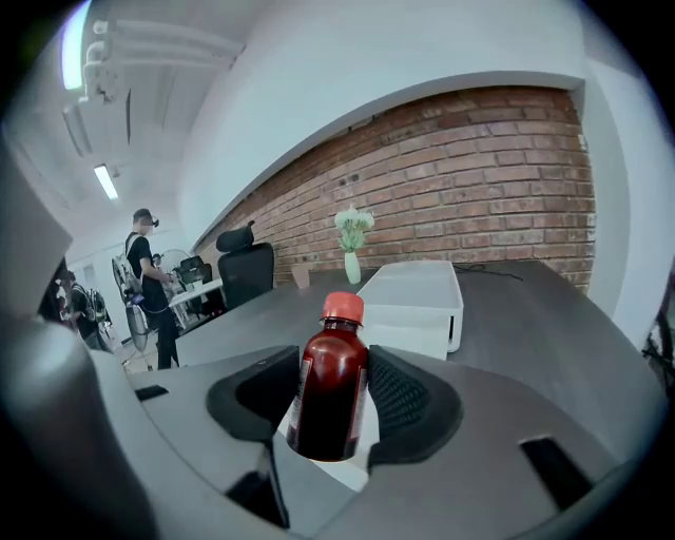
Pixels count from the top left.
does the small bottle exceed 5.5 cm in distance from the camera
yes
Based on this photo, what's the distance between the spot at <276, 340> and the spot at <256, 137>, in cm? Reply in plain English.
The Euclidean distance from the spot at <276, 340> to the spot at <256, 137> measures 114.1 cm.
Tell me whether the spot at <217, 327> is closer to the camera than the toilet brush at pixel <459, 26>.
This photo doesn't show any toilet brush.
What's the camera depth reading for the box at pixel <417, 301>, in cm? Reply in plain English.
The box at pixel <417, 301> lies at roughly 27.0 cm from the camera.
